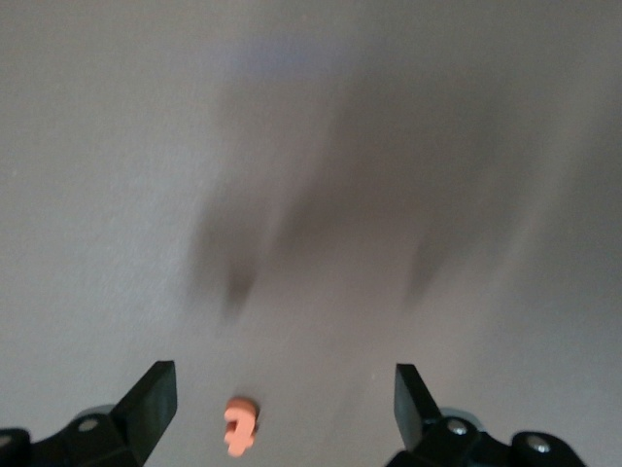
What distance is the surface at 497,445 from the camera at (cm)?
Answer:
Roughly 10.4 cm from the viewpoint.
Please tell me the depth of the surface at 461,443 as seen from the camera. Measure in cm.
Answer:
Roughly 9.8 cm from the viewpoint.
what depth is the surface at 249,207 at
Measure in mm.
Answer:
Around 185 mm.
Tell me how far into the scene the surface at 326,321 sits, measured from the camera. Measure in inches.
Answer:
8.0 in from the camera.
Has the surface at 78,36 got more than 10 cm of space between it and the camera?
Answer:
yep
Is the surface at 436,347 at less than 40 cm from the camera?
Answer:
yep
